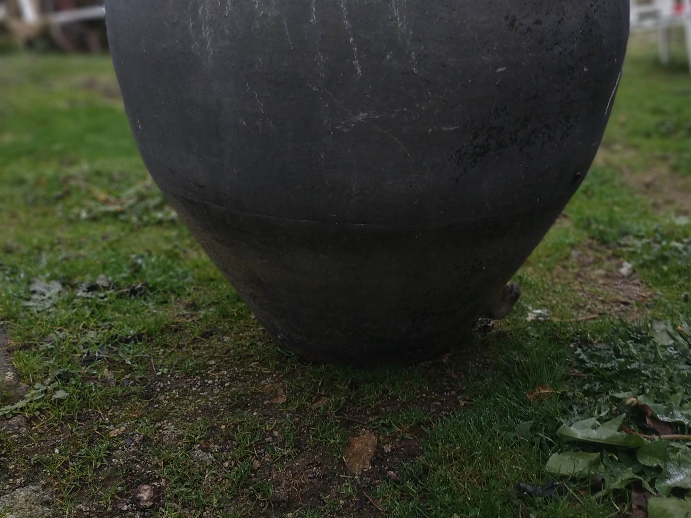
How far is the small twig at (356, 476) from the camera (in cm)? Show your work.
Opposite edges: (345, 457), (378, 510)
True size: about 9.2 cm
Size in pixels = sqrt((378 - 345)^2 + (510 - 457)^2) = 62 px
Focal length: about 720 px
Depth = focal length * true size / size in pixels = 720 * 9.2 / 62 = 106.8 cm
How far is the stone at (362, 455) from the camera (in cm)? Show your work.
Opposite edges: (369, 431), (354, 474)
True size: about 7.3 cm
Size in pixels = sqrt((369 - 354)^2 + (474 - 431)^2) = 46 px
Depth = focal length * true size / size in pixels = 720 * 7.3 / 46 = 114.3 cm
